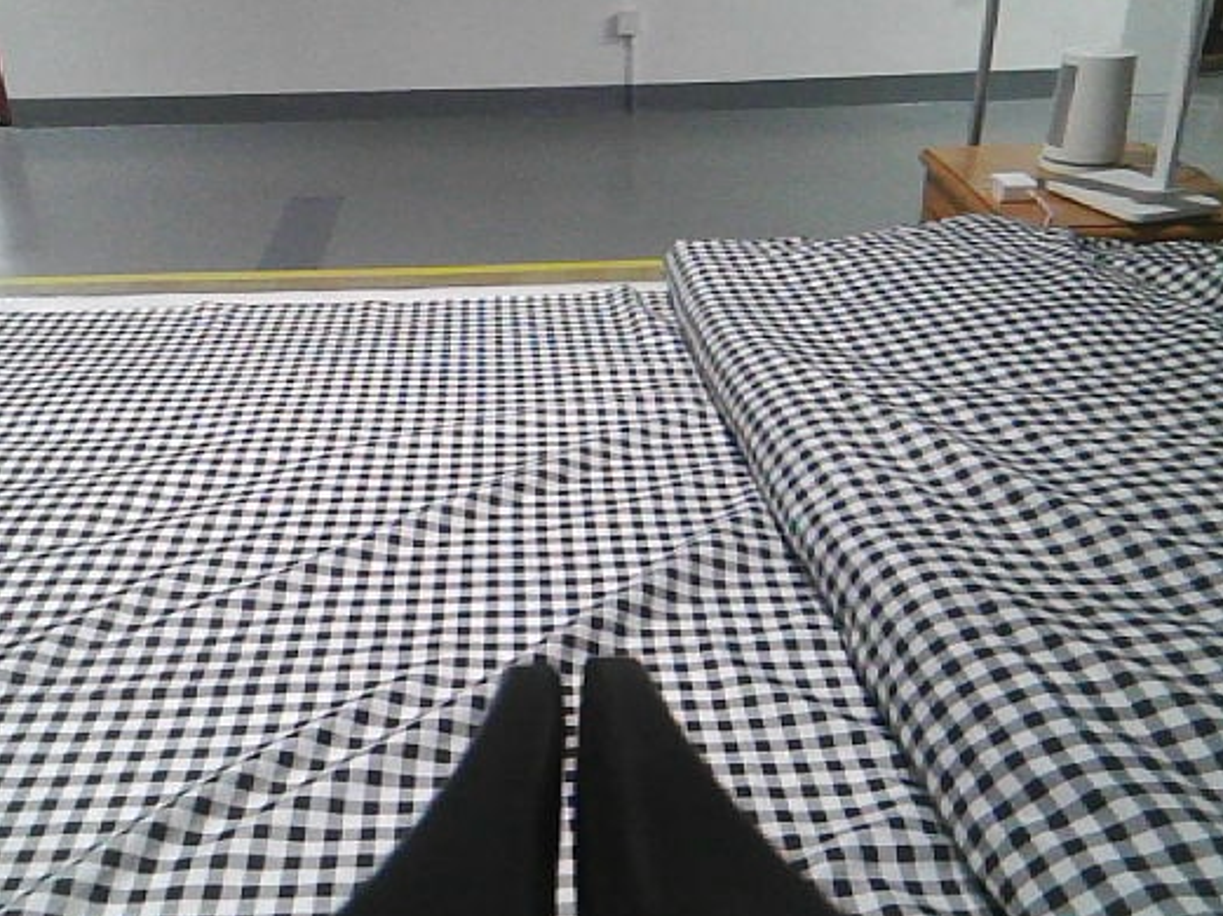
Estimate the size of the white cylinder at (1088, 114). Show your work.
Real size ~ 18.2 cm
Opposite edges: (1081, 166), (1098, 50)
Apparent size = sqrt((1098 - 1081)**2 + (166 - 50)**2) = 117 px
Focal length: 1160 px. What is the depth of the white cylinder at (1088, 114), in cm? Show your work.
Distance from the camera = focal length * real size / apparent size = 1160 * 18.2 / 117 = 180.4 cm
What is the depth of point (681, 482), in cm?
105.4
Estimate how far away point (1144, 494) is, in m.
0.850
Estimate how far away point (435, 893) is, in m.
0.076
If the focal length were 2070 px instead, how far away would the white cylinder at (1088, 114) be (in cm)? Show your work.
Distance from the camera = focal length * real size / apparent size = 2070 * 18.2 / 117 = 322.0 cm
